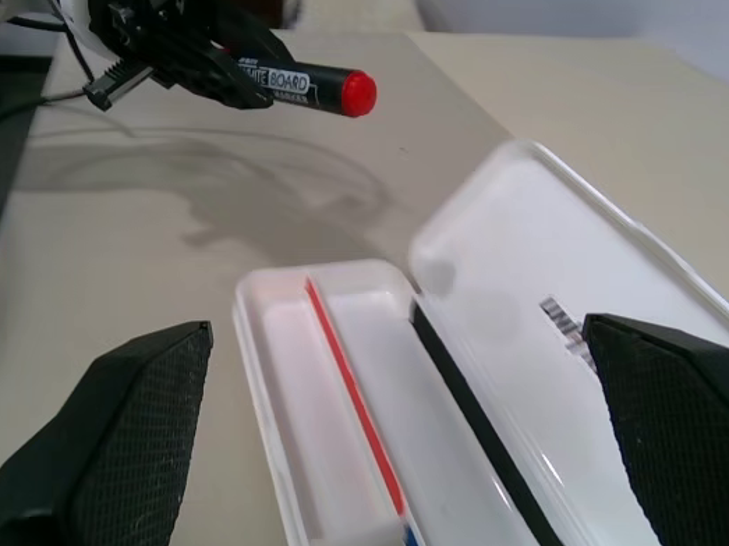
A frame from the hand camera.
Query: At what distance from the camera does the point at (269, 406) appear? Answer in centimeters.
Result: Approx. 22.8 cm
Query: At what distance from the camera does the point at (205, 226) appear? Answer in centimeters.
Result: Approx. 32.8 cm
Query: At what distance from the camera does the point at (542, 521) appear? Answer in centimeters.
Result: Approx. 19.5 cm
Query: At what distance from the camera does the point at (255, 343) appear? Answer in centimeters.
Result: Approx. 25.6 cm
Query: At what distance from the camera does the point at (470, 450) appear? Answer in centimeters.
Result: Approx. 21.9 cm
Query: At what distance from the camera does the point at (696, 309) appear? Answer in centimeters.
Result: Approx. 19.0 cm
